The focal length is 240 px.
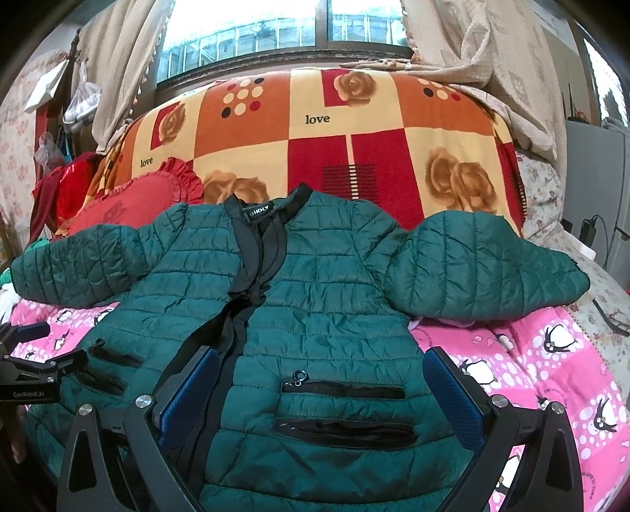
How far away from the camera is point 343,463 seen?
5.18 inches

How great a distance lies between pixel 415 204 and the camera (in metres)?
0.45

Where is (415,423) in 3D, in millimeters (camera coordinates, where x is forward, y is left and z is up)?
(165, -82, -121)

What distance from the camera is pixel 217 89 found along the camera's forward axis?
488 mm

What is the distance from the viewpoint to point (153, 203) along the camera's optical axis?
448 mm

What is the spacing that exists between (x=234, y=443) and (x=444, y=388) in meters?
0.15

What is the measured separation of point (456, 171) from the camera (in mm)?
436

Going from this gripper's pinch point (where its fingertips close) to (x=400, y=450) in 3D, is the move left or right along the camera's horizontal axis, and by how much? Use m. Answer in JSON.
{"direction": "right", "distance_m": 0.061}

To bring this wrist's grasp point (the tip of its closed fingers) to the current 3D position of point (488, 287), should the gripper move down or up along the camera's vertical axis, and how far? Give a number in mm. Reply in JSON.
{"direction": "up", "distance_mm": 26}

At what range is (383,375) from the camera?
8.51 inches

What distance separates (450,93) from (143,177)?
2.703 feet

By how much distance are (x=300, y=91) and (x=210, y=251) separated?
0.44 metres

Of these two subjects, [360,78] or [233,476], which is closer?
[233,476]

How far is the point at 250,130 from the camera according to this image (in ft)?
1.59

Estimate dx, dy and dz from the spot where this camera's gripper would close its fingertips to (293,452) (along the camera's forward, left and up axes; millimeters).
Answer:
(9, 18, -85)

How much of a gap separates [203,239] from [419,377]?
39.7 cm

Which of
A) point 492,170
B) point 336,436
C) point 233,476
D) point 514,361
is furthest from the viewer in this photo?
point 492,170

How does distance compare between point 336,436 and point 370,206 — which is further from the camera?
point 370,206

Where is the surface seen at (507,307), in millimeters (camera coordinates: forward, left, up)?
(266, -269, -40)

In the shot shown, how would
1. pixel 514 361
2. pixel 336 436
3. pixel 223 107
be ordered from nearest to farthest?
1. pixel 336 436
2. pixel 514 361
3. pixel 223 107

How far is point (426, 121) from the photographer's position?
1.419 feet

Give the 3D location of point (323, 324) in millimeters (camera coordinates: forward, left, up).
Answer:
(291, -7, -55)

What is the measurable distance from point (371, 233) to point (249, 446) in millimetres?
347

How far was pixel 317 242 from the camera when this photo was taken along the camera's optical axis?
394 mm

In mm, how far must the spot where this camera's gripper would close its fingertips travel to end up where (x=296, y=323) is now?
164

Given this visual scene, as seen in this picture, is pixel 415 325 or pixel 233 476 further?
pixel 415 325

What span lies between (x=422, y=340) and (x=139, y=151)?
880 millimetres
